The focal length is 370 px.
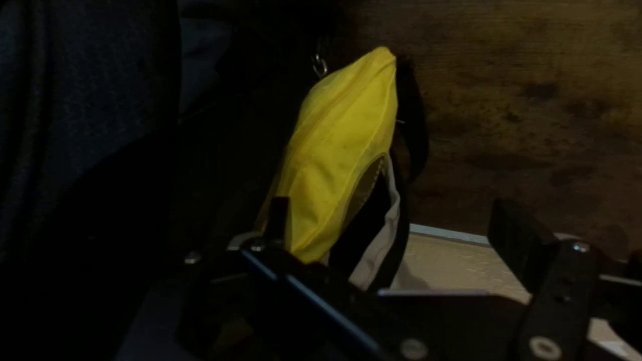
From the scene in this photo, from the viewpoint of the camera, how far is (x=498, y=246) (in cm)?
15.3

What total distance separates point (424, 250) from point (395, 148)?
9.0 centimetres

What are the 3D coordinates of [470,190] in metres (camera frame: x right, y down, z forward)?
(0.112, 0.007, 0.280)

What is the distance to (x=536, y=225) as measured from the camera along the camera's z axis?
13.0 cm

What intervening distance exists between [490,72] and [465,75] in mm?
16

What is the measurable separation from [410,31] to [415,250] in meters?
0.170

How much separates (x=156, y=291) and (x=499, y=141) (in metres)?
0.245

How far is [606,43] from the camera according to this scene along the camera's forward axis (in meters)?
0.226

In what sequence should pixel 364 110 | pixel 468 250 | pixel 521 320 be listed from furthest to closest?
pixel 468 250 → pixel 364 110 → pixel 521 320

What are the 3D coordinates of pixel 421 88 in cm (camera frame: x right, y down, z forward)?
(7.1, -6.7, 26.5)

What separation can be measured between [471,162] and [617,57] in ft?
0.344

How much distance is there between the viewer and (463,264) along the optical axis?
292mm

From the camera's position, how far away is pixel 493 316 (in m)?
0.088

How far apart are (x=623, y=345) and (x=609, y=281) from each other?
0.172m

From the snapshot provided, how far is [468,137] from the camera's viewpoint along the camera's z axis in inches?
10.52

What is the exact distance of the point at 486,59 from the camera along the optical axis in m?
0.247

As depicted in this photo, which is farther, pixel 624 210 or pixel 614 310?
pixel 624 210

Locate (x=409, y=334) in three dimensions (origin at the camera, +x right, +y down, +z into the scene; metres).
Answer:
(0.017, 0.029, 0.071)

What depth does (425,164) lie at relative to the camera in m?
0.281

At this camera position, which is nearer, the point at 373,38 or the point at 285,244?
the point at 285,244

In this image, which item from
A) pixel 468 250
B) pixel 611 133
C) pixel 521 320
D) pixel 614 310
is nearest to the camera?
pixel 521 320

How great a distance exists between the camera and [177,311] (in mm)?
86

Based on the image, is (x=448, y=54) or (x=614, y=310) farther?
(x=448, y=54)
